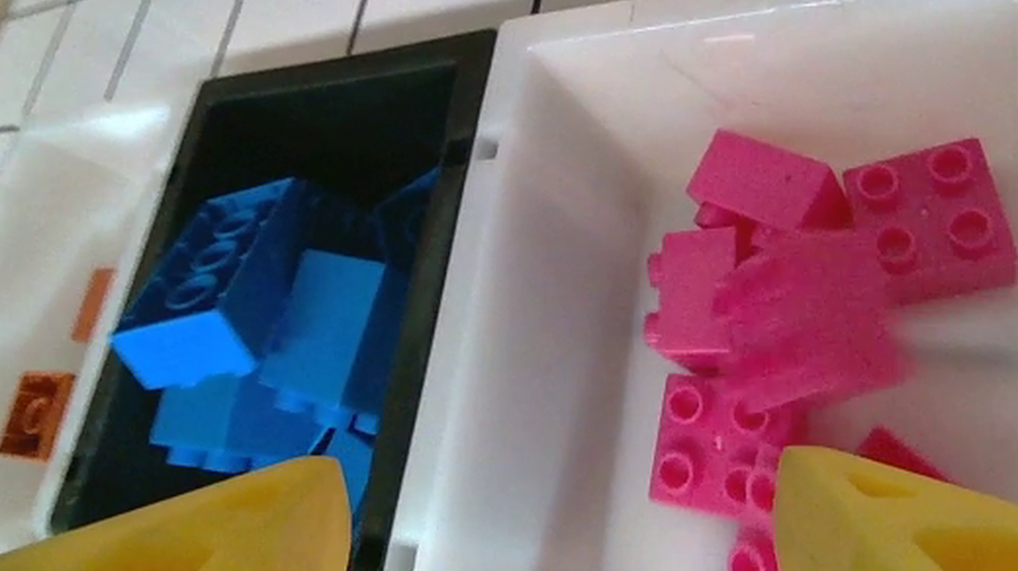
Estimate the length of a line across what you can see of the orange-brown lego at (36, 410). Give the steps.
True size ≈ 3.2 cm
Endpoints: (22, 456), (49, 373)
Size in pixels = √((49 - 22)² + (456 - 373)²) = 87 px
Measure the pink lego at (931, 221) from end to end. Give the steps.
True size ≈ 3.5 cm
Endpoints: (914, 154), (950, 296)
Size in pixels = √((950 - 914)² + (296 - 154)²) = 146 px
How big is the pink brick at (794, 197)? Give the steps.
True size ≈ 3.9 cm
Endpoints: (697, 168), (849, 214)
Size in pixels = √((849 - 697)² + (214 - 168)²) = 159 px
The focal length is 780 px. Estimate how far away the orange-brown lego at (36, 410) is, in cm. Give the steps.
Depth = focal length · true size / size in pixels = 780 · 3.2 / 87 = 28.7 cm
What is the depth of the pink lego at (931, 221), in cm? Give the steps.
Depth = focal length · true size / size in pixels = 780 · 3.5 / 146 = 18.7 cm
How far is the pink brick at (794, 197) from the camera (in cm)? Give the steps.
Depth = focal length · true size / size in pixels = 780 · 3.9 / 159 = 19.1 cm
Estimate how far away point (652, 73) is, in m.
0.181
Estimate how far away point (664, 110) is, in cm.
19.7
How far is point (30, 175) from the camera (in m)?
0.312
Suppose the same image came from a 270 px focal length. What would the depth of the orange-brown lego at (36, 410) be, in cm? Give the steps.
Depth = focal length · true size / size in pixels = 270 · 3.2 / 87 = 9.9 cm
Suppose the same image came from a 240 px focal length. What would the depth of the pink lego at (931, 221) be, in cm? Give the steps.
Depth = focal length · true size / size in pixels = 240 · 3.5 / 146 = 5.8 cm
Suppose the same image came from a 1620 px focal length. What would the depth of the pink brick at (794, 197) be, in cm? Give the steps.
Depth = focal length · true size / size in pixels = 1620 · 3.9 / 159 = 39.7 cm
